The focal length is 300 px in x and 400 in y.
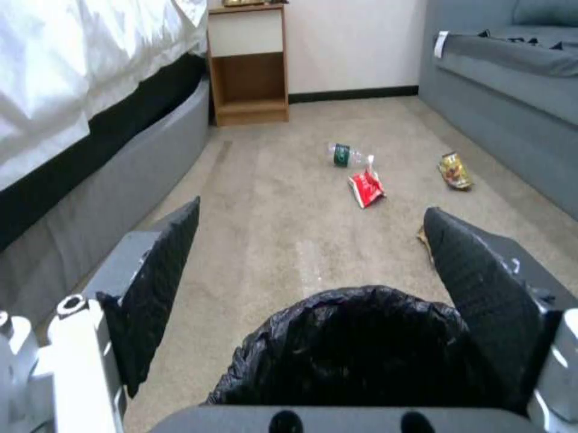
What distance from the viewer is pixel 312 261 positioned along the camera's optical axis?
2.383 feet

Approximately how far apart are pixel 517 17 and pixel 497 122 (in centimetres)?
74.7

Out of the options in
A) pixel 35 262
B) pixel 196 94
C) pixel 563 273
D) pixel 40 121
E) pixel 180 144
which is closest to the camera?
pixel 40 121

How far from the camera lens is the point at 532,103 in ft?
2.886

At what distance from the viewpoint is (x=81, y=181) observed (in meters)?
0.665

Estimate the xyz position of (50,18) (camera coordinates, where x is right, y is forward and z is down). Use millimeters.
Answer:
(-419, 506, -258)

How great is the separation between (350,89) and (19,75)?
165.3 cm

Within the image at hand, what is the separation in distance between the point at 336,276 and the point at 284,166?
1.806 feet

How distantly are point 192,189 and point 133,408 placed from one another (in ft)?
2.148

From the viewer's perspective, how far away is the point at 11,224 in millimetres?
481

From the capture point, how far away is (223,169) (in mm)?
1170

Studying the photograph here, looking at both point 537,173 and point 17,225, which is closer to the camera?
point 17,225

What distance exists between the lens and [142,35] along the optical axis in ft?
2.704

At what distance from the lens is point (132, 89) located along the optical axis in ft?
2.640

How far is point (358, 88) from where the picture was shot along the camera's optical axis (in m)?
1.826

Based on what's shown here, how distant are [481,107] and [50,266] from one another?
1426 mm

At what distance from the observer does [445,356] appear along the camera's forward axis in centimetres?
22.9

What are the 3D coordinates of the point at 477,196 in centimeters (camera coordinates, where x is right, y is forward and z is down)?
(58.6, 91.1, -4.5)

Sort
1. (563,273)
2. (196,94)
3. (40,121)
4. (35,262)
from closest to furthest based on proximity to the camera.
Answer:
1. (40,121)
2. (35,262)
3. (563,273)
4. (196,94)

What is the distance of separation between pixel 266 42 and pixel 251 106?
0.864 ft

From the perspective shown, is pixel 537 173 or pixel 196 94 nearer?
pixel 537 173

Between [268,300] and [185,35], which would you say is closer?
[268,300]

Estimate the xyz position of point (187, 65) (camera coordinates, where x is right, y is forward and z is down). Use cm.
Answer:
(-46.1, 131.7, -51.0)
